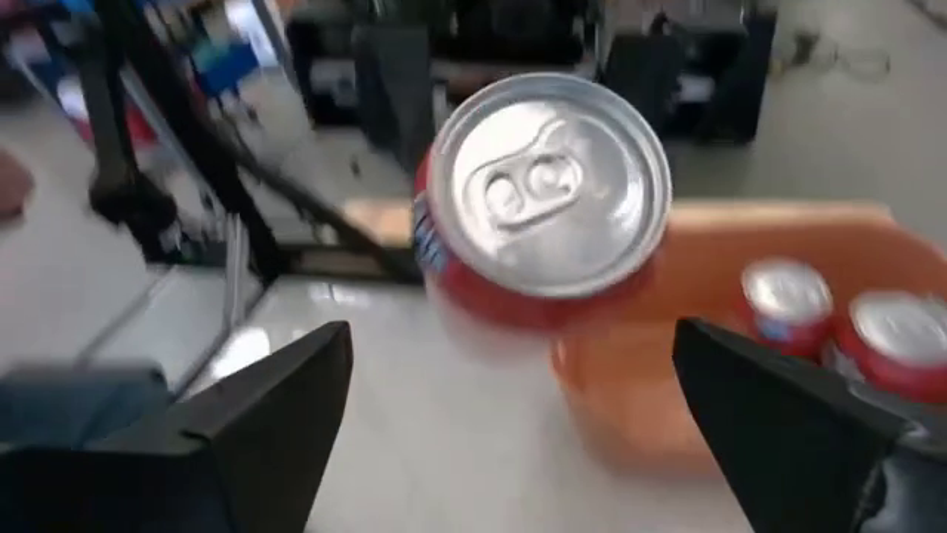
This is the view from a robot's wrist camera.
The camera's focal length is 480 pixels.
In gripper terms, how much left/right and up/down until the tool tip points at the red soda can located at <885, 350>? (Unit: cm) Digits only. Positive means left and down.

[-24.7, 9.9]

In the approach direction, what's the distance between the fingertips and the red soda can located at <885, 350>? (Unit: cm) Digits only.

16.4

